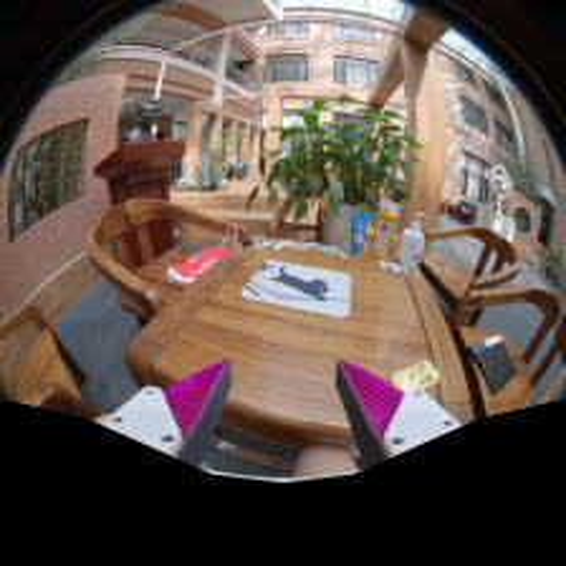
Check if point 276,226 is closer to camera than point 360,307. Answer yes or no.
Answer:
no
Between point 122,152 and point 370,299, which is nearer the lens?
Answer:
point 370,299
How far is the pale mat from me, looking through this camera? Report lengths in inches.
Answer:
21.4
